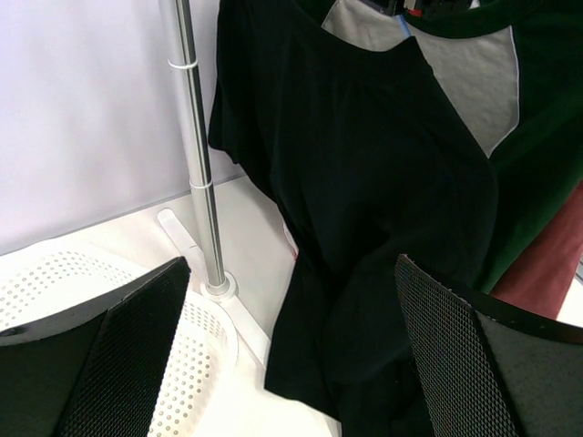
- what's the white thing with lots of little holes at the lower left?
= it's a white plastic basket, like a laundry basket.
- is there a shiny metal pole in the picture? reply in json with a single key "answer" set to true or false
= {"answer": true}
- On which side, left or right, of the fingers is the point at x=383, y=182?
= right
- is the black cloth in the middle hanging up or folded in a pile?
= hanging up
